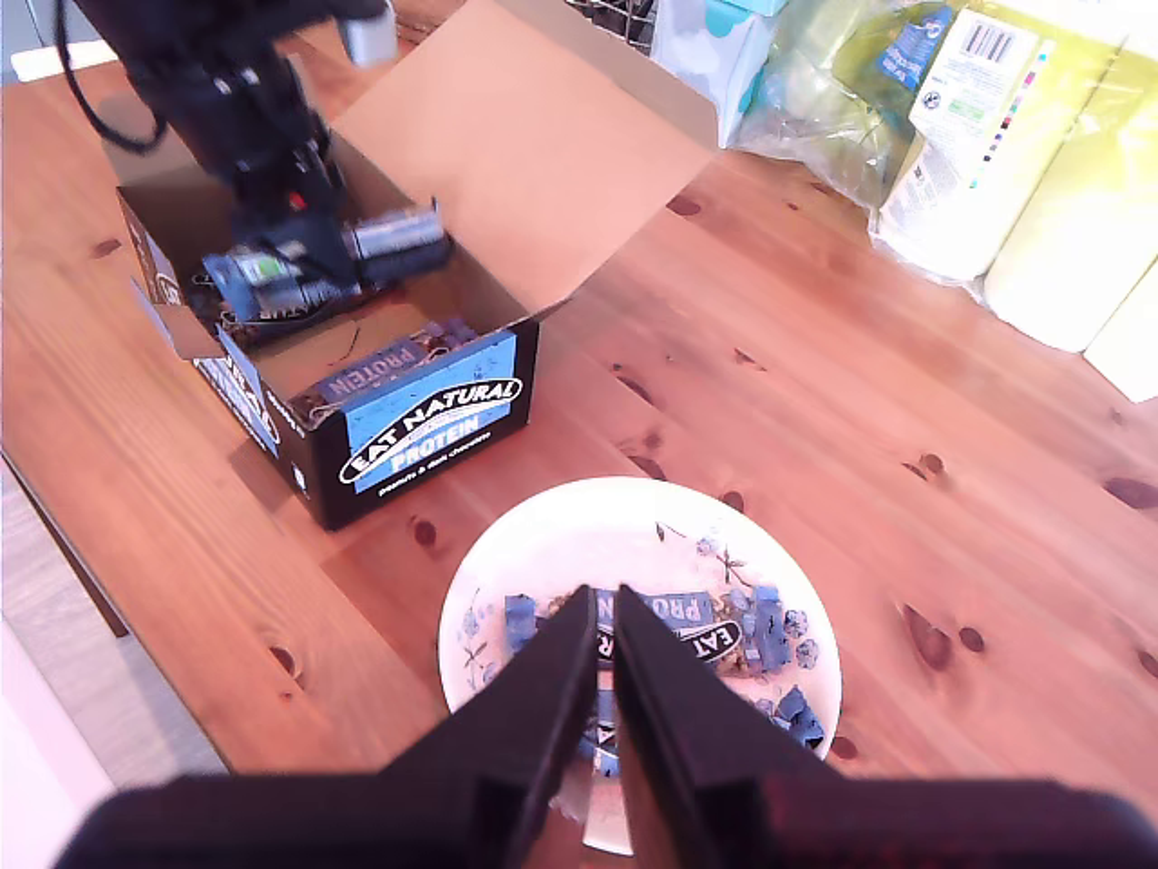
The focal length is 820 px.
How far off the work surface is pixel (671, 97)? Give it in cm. It's 17.2 cm up.
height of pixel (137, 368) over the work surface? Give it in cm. Its height is 0.0 cm.
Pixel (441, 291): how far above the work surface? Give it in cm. Its height is 3.5 cm.
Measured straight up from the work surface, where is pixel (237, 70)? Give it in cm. Its height is 20.8 cm.
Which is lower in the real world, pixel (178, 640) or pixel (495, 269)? It's pixel (178, 640).
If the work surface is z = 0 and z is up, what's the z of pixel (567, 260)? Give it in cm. It's 10.5 cm up.
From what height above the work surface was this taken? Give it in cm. It's 39.1 cm up.
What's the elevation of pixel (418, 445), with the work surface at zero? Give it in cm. It's 3.9 cm up.
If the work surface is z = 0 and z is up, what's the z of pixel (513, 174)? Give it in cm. It's 11.6 cm up.
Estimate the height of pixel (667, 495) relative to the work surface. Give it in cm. It's 2.7 cm up.
